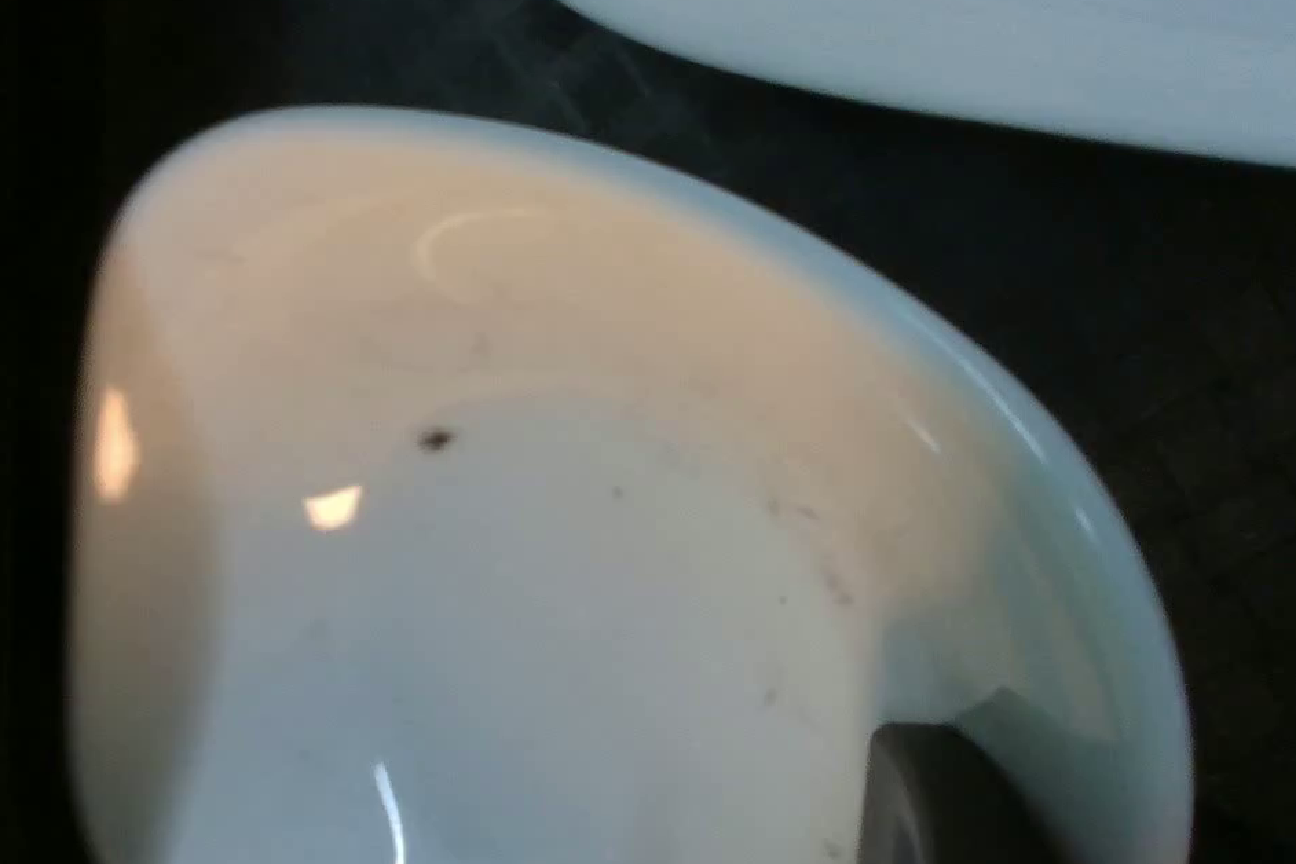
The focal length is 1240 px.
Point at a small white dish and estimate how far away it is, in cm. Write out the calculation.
Pixel: (524, 628)
Edges: (74, 539), (1130, 539)
Size in the image = 1130 − 74 = 1056 px
Physical size ≈ 11.8 cm
Depth = focal length × physical size ÷ size in the image = 1240 × 11.8 ÷ 1056 = 13.9 cm
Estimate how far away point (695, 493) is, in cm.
13.6
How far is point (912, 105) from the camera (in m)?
0.114
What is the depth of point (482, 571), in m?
0.146
